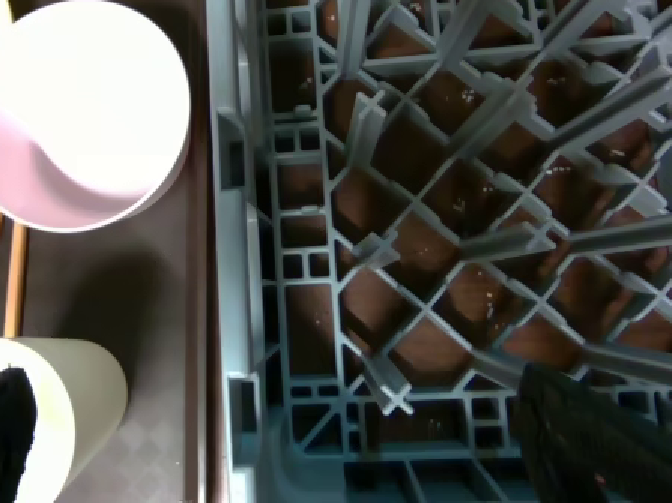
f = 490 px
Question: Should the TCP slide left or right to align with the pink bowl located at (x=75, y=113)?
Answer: Left.

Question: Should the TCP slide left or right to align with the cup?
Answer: Left.

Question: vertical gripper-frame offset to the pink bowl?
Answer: Up: 1.6 cm.

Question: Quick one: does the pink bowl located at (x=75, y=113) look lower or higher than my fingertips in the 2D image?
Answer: Higher.

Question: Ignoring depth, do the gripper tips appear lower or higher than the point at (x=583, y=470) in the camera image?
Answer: Higher.

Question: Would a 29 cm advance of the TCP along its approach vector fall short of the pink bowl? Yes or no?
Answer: No.

